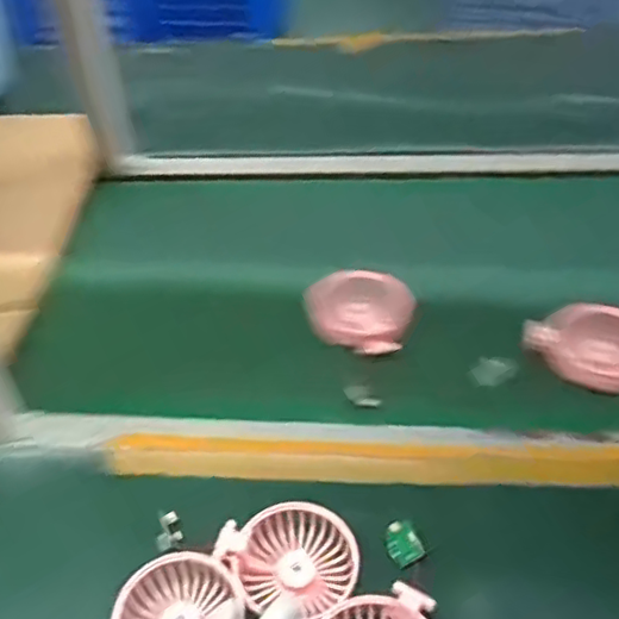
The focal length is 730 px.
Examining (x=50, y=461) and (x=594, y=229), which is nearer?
(x=50, y=461)

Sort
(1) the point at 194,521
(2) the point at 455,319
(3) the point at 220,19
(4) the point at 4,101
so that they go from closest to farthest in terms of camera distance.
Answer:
1. (1) the point at 194,521
2. (2) the point at 455,319
3. (4) the point at 4,101
4. (3) the point at 220,19

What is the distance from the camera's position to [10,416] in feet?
2.00

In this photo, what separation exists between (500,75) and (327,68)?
0.37 metres

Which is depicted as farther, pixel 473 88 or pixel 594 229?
pixel 473 88

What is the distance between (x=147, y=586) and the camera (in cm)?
51.8

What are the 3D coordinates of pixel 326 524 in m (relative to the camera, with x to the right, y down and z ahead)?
(0.013, 0.163, 0.542)

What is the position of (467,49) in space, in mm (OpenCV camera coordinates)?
(277, -458, 1320)

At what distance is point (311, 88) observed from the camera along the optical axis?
5.111 ft

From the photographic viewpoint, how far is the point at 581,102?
1.22 m

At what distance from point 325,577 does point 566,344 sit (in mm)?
303

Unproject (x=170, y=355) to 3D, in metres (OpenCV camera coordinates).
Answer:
(-0.149, 0.050, 0.772)

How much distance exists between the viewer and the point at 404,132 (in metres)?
1.57

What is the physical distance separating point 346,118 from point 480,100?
0.32m

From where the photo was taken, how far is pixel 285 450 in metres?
0.61

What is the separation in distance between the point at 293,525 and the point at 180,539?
90mm

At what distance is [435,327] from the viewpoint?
0.89m

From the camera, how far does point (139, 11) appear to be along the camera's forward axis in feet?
7.16

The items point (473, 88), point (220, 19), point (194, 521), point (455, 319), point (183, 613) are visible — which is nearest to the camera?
point (183, 613)

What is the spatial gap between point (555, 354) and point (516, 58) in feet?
2.49

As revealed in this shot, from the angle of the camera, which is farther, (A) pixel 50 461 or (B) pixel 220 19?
(B) pixel 220 19

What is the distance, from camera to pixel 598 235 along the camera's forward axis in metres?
1.18

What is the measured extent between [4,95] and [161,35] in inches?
49.32
